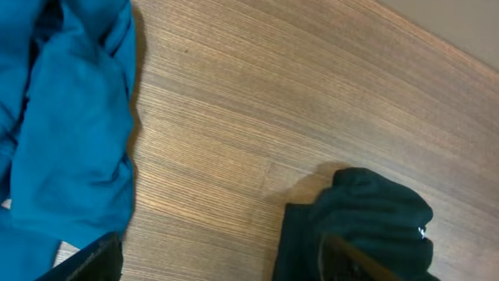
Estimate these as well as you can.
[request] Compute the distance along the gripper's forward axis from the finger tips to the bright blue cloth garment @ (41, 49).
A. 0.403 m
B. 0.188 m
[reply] B
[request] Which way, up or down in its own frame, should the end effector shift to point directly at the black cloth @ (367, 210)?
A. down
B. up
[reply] A
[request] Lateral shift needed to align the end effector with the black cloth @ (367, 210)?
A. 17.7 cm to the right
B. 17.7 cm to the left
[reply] A
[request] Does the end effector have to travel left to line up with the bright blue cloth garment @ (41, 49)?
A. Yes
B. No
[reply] A
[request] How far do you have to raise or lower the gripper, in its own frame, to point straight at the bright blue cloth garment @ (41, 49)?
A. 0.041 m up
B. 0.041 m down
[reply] A
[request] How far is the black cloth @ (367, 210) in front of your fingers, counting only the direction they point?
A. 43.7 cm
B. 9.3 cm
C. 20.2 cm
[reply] C
